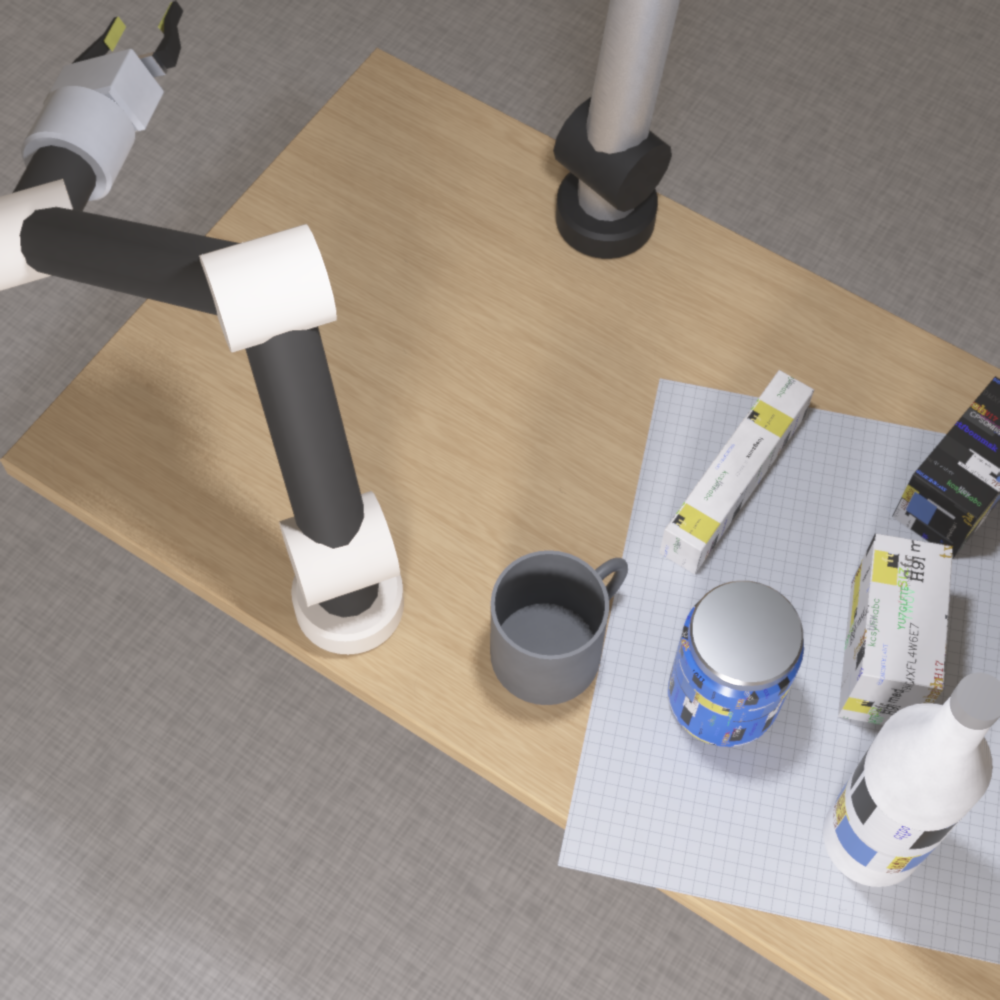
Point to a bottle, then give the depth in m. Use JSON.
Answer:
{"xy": [914, 784], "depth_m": 1.032}

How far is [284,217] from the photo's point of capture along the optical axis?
1485 mm

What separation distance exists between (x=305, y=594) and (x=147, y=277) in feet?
0.835

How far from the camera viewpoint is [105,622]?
2.017 m

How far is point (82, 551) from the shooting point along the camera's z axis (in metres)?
2.061

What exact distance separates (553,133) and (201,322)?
1078 mm

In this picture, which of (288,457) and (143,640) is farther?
(143,640)

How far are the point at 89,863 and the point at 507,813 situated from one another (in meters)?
0.488

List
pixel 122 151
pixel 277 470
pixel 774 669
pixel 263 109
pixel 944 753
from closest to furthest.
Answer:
1. pixel 944 753
2. pixel 774 669
3. pixel 122 151
4. pixel 277 470
5. pixel 263 109

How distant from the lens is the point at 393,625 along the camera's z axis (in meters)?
1.283

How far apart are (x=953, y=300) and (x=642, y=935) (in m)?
0.990

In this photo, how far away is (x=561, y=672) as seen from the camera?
1211mm

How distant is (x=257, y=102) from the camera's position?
240.2 cm

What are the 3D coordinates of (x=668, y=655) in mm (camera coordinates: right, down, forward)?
(134, 124, 1289)

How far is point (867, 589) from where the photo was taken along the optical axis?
1.228 meters

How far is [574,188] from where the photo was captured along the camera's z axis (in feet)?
4.788

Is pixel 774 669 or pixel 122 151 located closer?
pixel 774 669

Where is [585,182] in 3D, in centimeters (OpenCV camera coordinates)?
(7.4, -27.5, 140.2)
